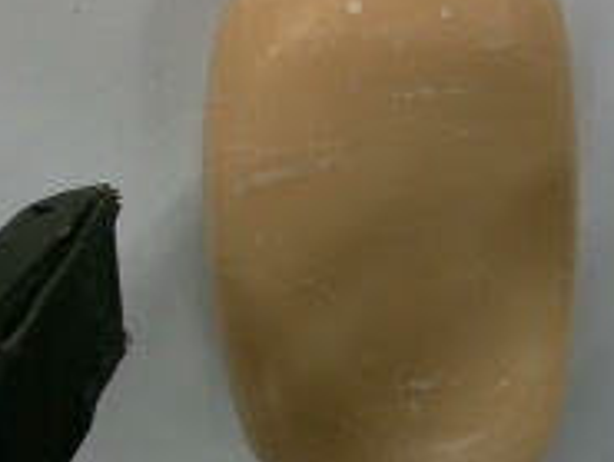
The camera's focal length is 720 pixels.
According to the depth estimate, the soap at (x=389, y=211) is 8.0 centimetres from the camera.
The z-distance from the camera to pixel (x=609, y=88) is 12.1 centimetres.
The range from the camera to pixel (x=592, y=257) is 12.9 centimetres.
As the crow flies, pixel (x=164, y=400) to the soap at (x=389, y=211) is 7.4 centimetres.
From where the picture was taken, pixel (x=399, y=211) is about 8.0 centimetres away.
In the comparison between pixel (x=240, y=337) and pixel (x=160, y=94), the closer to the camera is pixel (x=240, y=337).
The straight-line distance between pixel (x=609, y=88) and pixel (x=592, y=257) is 3.0 centimetres.
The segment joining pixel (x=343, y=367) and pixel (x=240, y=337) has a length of 1.3 centimetres.
